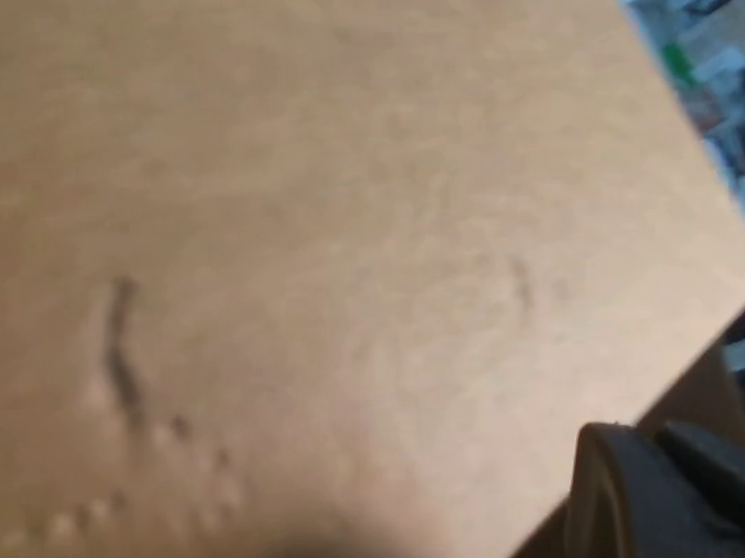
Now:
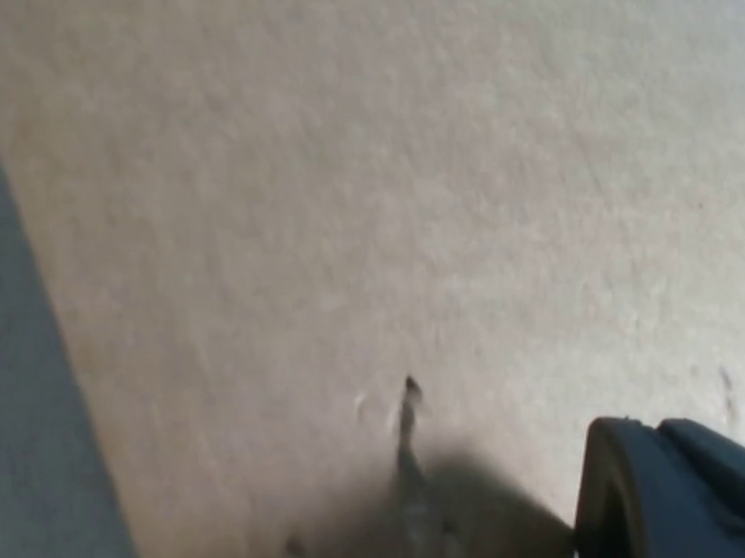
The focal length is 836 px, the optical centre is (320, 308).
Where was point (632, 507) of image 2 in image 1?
on the gripper
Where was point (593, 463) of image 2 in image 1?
on the gripper
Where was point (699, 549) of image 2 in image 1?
on the gripper
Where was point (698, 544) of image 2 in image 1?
on the gripper
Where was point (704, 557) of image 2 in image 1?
on the gripper
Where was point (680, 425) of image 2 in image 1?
on the gripper
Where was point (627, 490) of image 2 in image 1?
on the gripper
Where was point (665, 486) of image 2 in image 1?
on the gripper
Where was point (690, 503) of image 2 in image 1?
on the gripper
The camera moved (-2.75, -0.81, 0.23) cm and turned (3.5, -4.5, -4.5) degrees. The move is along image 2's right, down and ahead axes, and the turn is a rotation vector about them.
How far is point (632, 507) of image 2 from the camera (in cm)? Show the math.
Match in image 1: it moves with the camera, so can't triangulate
Estimated depth ~ 8.8 cm
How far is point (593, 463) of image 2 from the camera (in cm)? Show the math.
Match in image 1: it moves with the camera, so can't triangulate
Estimated depth ~ 10.7 cm
